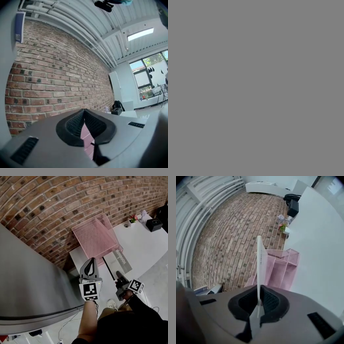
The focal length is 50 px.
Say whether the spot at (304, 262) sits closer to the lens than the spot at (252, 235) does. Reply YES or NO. YES
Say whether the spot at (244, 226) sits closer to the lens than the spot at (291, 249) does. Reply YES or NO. NO
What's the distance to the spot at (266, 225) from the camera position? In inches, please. roughly 24.9 inches
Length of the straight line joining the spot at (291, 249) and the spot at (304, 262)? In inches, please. roughly 4.2 inches
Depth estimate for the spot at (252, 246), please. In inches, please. roughly 24.0 inches
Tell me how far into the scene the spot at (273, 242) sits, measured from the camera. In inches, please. roughly 24.2 inches
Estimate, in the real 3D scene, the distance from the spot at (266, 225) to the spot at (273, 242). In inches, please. roughly 11.5 inches
